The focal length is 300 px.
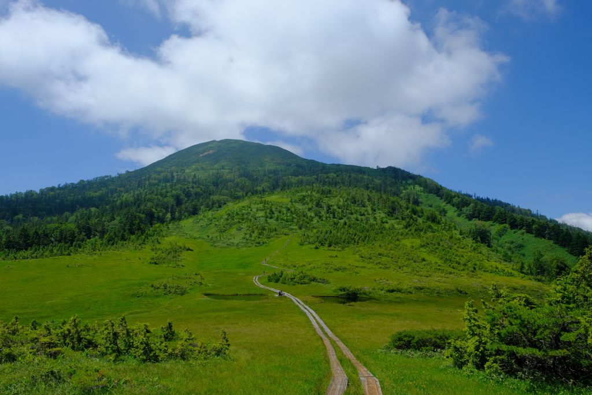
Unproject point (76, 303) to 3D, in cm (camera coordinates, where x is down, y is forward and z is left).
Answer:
(2457, 6938, 5095)

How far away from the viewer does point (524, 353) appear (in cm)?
1681

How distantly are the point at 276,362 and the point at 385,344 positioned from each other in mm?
14865

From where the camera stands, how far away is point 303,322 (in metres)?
48.6

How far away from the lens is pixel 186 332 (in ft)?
91.6

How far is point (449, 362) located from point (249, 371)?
1588 cm

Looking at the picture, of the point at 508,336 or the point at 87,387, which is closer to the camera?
the point at 87,387

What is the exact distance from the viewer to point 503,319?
19.9 meters

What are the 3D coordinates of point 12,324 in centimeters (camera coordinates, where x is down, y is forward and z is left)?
(944, 2217, 2105)

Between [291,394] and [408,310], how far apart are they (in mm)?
60558

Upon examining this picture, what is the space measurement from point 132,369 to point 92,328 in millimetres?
12946

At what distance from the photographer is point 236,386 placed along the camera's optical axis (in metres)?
18.2

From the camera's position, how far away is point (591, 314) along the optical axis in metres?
16.6

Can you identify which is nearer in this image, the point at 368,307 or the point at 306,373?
the point at 306,373

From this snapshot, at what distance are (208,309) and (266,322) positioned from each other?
2185cm

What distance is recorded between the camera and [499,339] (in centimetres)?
1945

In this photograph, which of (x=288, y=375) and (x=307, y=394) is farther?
(x=288, y=375)

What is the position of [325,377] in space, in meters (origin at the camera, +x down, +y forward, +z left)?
(12.76, 21.20, -2.11)

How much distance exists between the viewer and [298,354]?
93.0 feet

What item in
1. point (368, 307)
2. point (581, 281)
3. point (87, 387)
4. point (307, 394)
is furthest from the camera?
point (368, 307)

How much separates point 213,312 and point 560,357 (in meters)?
57.8

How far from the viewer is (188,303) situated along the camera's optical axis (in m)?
72.3

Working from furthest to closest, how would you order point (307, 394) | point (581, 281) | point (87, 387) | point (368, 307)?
point (368, 307) → point (581, 281) → point (307, 394) → point (87, 387)
